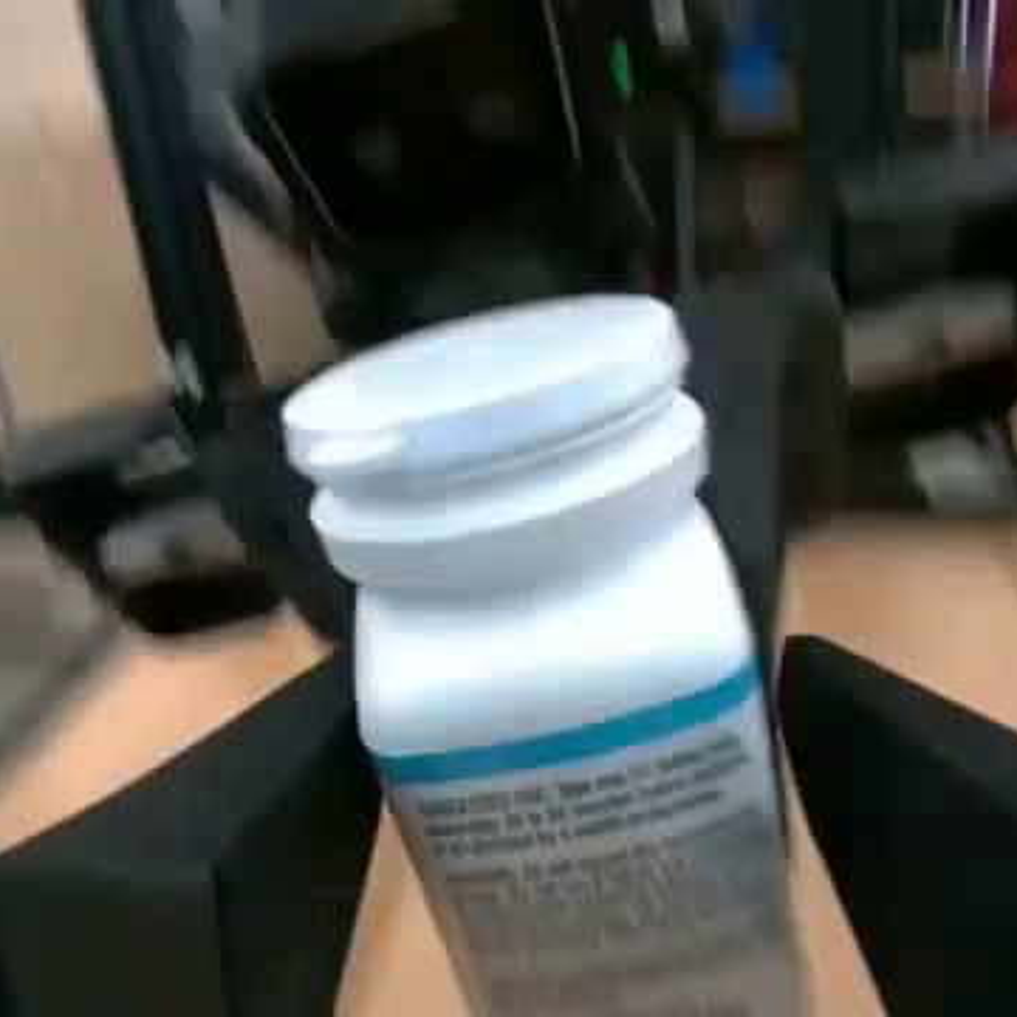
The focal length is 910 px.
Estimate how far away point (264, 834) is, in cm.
6.4
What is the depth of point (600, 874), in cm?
8.1
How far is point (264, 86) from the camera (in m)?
0.138
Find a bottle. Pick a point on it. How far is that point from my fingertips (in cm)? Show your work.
Where the fingertips would meet: pixel (584, 668), depth ≈ 10.9 cm
Bottle: pixel (560, 704), depth ≈ 7.6 cm
Forward = object depth - fingertip depth = 7.6 - 10.9 = -3.3 cm
Right of the fingertips ≈ -0.5 cm
Down from the fingertips ≈ -0.3 cm
Distance = √(forward² + right² + down²) = √((-3.3)² + (-0.5)² + (-0.3)²) = 3.4 cm
